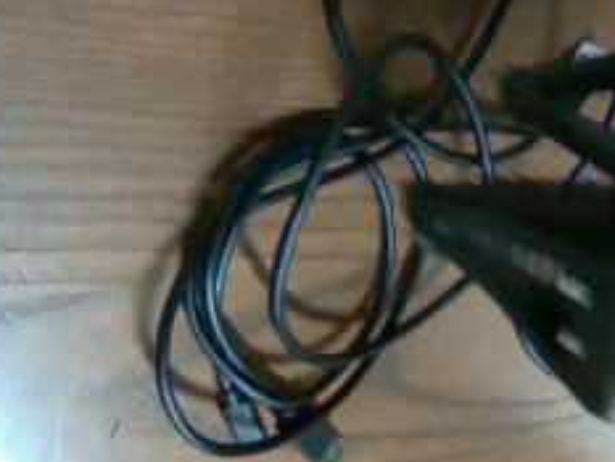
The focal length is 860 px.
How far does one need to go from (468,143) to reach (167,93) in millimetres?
126

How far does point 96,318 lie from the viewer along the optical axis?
0.877 ft

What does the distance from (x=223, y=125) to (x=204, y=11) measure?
3.6 cm

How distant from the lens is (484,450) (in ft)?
1.277

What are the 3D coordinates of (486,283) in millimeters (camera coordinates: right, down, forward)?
(49, 15, 243)

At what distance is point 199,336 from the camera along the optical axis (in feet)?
0.929

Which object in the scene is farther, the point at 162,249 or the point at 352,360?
the point at 352,360

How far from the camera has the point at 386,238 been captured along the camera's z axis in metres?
0.320

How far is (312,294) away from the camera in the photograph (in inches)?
12.24

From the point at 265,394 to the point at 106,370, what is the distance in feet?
0.190

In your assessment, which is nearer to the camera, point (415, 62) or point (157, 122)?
point (157, 122)

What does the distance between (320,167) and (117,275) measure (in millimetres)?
75

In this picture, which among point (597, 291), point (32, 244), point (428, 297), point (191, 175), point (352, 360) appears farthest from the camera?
point (428, 297)

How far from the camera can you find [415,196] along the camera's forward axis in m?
0.247

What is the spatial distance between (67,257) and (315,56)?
0.103m

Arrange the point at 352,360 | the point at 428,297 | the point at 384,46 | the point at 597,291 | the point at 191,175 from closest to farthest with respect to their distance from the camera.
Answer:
the point at 597,291, the point at 191,175, the point at 384,46, the point at 352,360, the point at 428,297

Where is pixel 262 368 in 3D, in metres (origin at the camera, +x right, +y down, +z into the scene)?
(-0.017, 0.049, 0.307)

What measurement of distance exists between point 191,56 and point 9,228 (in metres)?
0.075

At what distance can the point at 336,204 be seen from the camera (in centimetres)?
30.5

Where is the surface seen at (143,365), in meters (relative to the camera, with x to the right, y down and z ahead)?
(-0.054, 0.044, 0.282)

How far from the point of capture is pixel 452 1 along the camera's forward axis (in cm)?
30.7

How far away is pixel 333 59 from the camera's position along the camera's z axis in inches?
11.30

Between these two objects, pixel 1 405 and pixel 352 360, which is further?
pixel 352 360
